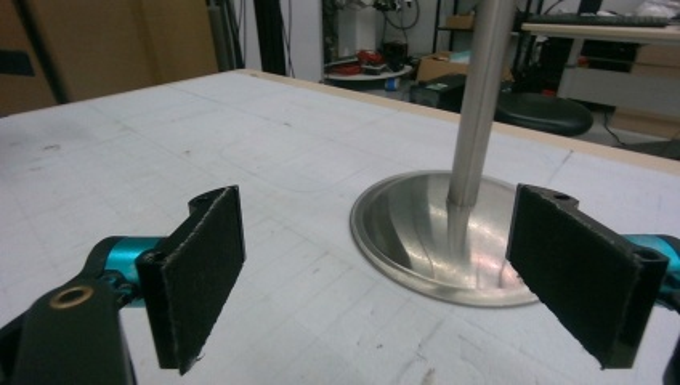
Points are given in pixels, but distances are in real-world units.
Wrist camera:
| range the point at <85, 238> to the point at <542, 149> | 39.5 centimeters |
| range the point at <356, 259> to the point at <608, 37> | 145.9 centimeters |
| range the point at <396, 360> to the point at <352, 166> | 18.7 centimeters |
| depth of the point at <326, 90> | 54.6 centimeters |
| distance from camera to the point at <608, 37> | 118.5 centimeters |
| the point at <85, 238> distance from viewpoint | 23.4 centimeters |
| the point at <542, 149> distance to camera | 34.1 centimeters |
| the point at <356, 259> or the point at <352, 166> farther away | the point at <352, 166> |
